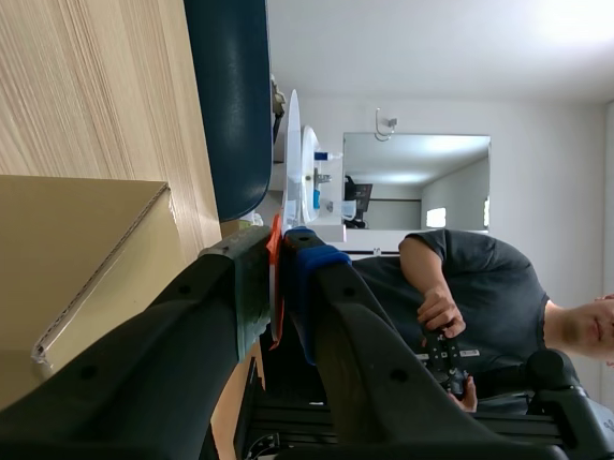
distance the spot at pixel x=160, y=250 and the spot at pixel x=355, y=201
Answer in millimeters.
Approx. 2991 mm.
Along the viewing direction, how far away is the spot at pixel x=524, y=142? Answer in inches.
Approx. 107.0 in.
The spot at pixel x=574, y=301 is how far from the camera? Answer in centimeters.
Approx. 267.2 cm.
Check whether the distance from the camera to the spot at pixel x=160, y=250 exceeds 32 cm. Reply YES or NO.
NO.
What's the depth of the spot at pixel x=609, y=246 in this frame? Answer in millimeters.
Approx. 2577 mm.
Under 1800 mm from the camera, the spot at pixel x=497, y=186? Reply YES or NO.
NO.
